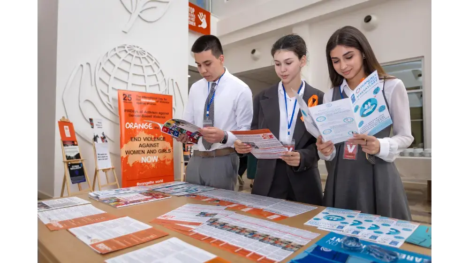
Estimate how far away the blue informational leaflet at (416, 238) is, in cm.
91.1
